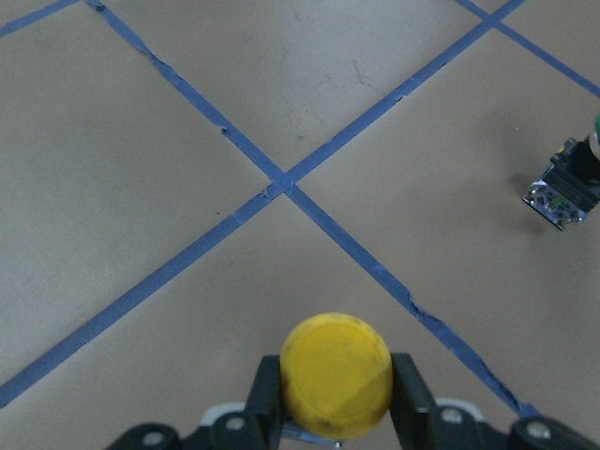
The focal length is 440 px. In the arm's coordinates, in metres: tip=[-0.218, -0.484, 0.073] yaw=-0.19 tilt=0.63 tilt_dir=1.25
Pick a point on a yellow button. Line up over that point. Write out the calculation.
Yellow button: at (336, 361)
Where the gripper would land: (334, 383)
Error right in the image: about -0.003 m
Error up in the image: about 0.003 m
Image right, in the arm's axes = (cos(yaw), sin(yaw)) = (cos(-0.19), sin(-0.19)) = (0.982, -0.189)
Image up, in the arm's axes = (-sin(yaw), cos(yaw)) = (0.189, 0.982)
Move = error right * image right + error up * image up = -0.003 * (0.982, -0.189) + 0.003 * (0.189, 0.982) = (-0.002, 0.004) m
New position = tip + move = (-0.218, -0.484) + (-0.002, 0.004) = (-0.220, -0.480) m
Distance to move = sqrt((-0.002)^2 + 0.004^2) = 0.004 m
Lined up before moving (within 0.02 m)? 0.004 < 0.02, so yes
